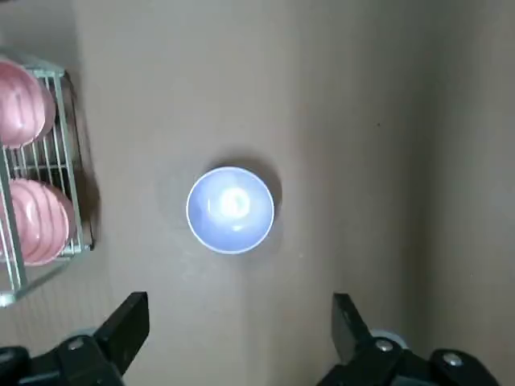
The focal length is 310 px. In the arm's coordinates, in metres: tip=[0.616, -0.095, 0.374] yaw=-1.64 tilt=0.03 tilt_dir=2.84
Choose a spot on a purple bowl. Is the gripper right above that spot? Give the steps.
Purple bowl: pixel (230, 209)
Where the gripper would land: (259, 194)
Error right in the picture: about -0.047 m
Error up in the picture: about -0.026 m
Picture right, in the arm's axes = (cos(yaw), sin(yaw)) = (cos(-1.64), sin(-1.64)) = (-0.069, -0.998)
Picture up, in the arm's axes = (-sin(yaw), cos(yaw)) = (0.998, -0.069)
Move = error right * picture right + error up * picture up = -0.047 * (-0.069, -0.998) + (-0.026) * (0.998, -0.069) = (-0.023, 0.049) m
New position = tip + move = (0.616, -0.095) + (-0.023, 0.049) = (0.593, -0.046) m
Length of the move = sqrt((-0.023)^2 + 0.049^2) = 0.054 m
Lined up (within 0.02 m)? 0.054 >= 0.02, so no
